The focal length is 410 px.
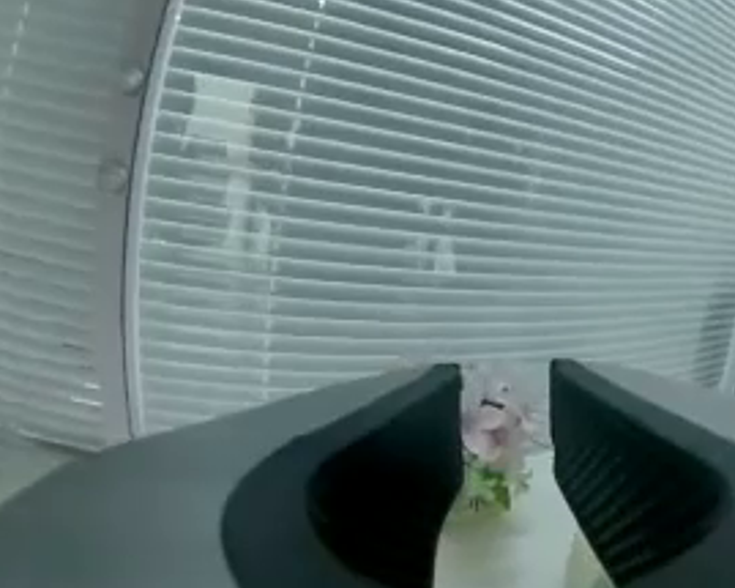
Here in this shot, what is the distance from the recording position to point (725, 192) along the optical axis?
55.8cm

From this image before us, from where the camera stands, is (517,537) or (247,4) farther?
(517,537)

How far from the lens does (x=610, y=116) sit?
47.7 cm

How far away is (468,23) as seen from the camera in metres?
0.416

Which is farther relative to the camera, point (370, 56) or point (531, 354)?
point (531, 354)

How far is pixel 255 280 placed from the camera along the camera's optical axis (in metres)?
0.479

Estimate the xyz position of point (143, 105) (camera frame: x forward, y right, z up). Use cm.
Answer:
(40.3, -24.4, 17.7)

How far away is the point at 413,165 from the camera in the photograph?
465 millimetres

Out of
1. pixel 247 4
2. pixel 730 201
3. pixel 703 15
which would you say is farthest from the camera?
pixel 730 201

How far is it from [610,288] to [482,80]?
1.240 feet

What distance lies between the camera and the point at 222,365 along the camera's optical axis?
1.640 feet

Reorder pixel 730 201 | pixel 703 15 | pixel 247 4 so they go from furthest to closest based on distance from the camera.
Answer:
pixel 730 201 > pixel 703 15 > pixel 247 4

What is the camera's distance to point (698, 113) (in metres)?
0.496

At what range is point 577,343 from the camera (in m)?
0.584

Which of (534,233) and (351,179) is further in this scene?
(534,233)

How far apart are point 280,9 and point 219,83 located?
10.2 cm

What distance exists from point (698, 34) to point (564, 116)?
0.351 m

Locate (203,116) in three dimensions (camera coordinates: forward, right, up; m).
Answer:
(0.418, -0.181, 0.174)

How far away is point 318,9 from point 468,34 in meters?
0.182

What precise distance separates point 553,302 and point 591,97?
306 millimetres

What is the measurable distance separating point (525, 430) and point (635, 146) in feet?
1.455

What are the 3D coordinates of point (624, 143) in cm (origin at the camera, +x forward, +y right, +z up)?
(49.4, 37.2, 21.2)

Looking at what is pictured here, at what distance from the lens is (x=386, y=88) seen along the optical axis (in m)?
0.432
